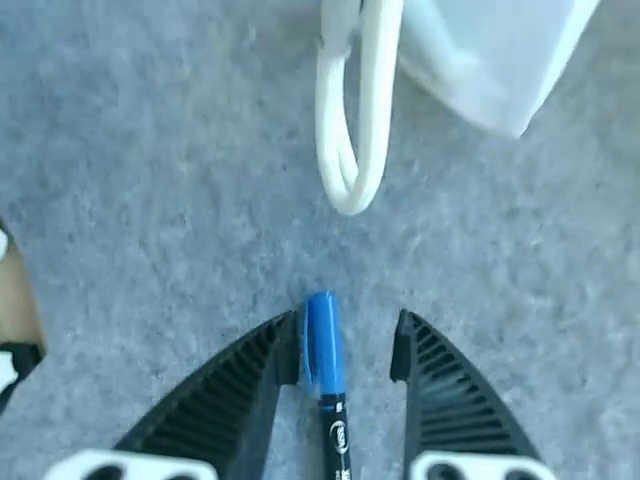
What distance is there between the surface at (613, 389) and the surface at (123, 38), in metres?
0.280 m.
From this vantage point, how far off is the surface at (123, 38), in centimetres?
21.6 cm.
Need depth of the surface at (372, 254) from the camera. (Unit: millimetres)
204 mm.
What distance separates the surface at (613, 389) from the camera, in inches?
8.0 in.
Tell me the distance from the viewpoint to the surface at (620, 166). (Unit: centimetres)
24.0 cm.
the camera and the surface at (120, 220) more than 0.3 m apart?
No.
